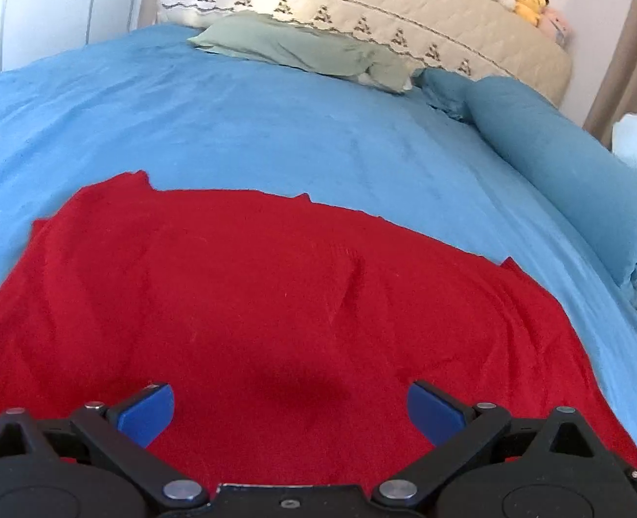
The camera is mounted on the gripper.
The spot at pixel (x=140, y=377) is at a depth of 15.0 centimetres.
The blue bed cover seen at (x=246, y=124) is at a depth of 45.4 centimetres.
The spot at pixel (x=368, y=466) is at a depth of 15.1 centimetres.
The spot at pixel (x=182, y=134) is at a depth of 37.7 centimetres.
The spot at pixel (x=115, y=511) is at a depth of 4.3 centimetres.
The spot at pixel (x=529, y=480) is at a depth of 5.3 centimetres.
